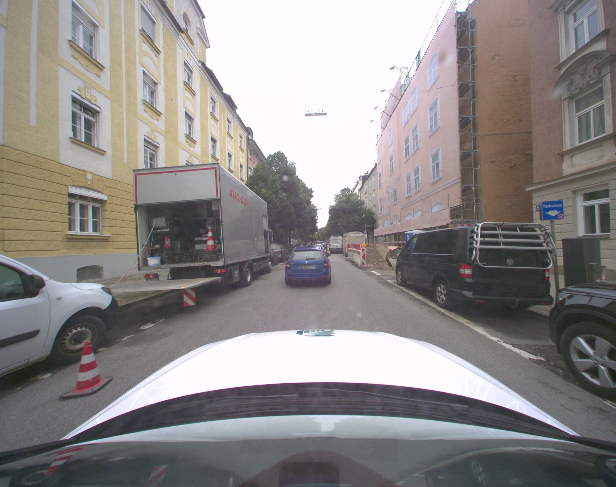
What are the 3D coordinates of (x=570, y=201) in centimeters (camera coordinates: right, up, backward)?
(989, 154, -885)

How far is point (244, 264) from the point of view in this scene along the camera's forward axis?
859 centimetres

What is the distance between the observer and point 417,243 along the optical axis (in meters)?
7.04

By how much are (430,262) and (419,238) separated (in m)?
1.44

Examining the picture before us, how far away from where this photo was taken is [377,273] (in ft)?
39.3

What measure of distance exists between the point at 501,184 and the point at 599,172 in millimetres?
5874

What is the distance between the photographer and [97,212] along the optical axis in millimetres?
10472

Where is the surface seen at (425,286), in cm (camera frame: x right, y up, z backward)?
(310, -120, -631)

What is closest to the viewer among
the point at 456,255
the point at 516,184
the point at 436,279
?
the point at 456,255

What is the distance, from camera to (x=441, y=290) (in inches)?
218

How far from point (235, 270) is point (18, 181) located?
295 inches

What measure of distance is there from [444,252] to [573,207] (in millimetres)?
7770

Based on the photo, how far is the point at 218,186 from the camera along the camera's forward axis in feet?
21.4

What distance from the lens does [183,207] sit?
8.53m

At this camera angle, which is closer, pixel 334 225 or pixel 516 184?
pixel 516 184

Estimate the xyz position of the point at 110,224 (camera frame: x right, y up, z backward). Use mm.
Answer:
(-9399, 791, -10724)

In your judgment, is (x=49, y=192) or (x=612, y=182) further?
(x=49, y=192)

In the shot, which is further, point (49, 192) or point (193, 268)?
point (49, 192)

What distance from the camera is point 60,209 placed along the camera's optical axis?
28.4ft

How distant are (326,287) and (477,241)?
4658mm

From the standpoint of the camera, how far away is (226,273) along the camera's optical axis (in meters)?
6.78

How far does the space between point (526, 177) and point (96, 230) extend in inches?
895

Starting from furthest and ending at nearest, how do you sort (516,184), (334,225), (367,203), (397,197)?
(367,203) → (334,225) → (397,197) → (516,184)
